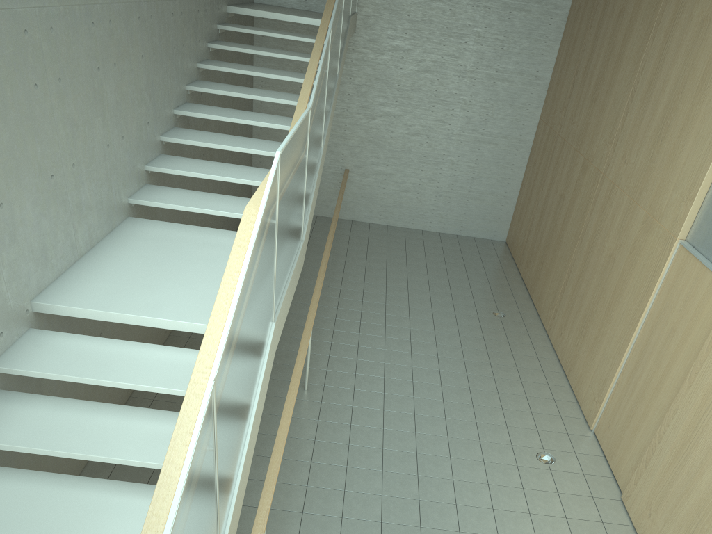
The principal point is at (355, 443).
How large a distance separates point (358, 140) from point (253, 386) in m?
8.26

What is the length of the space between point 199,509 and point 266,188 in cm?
169

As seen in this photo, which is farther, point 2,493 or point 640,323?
point 640,323

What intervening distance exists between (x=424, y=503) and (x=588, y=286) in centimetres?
356

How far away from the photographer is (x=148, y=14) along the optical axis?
16.6 feet

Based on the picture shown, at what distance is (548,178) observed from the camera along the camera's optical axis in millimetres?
8805

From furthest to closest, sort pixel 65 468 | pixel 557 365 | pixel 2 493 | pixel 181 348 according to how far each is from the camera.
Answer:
pixel 557 365, pixel 65 468, pixel 181 348, pixel 2 493

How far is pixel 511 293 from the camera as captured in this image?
29.4ft

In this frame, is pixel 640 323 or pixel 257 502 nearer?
pixel 257 502

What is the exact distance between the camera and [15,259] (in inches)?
139

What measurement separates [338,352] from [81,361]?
371 cm

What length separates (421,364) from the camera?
22.7ft

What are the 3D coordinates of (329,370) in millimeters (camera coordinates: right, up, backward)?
(-290, 811, -6573)

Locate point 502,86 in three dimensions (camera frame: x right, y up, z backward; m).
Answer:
(2.33, 5.70, -9.42)

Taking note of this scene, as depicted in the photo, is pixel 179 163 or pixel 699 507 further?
pixel 179 163

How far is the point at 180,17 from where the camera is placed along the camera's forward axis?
5.83 meters

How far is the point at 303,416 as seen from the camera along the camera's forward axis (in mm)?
5830

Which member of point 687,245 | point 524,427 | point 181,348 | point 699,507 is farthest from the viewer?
point 524,427

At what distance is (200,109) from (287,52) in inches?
68.2

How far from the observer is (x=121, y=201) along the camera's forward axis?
4973mm

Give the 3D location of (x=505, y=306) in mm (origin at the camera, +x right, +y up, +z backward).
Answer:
(2159, 1981, -8551)

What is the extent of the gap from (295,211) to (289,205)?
42 centimetres

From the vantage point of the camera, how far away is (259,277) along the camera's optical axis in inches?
120
